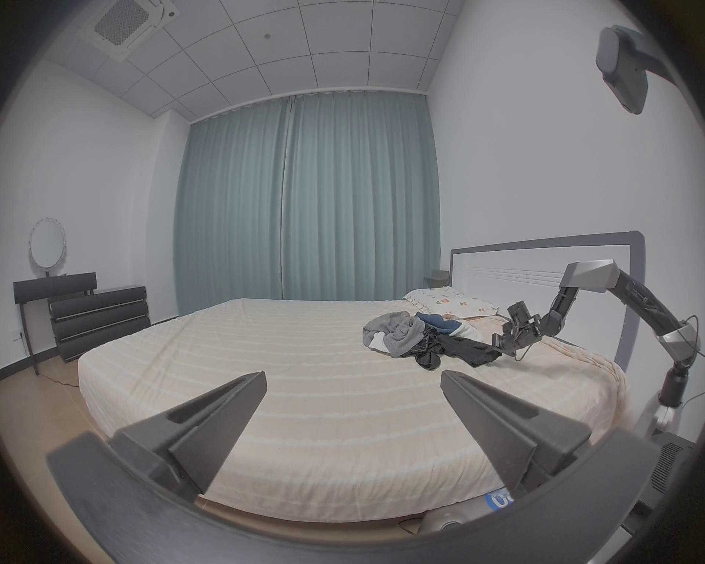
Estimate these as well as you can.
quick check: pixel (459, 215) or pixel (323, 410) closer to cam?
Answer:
pixel (323, 410)
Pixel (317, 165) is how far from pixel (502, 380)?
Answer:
225 centimeters
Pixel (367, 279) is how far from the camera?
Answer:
196 centimeters
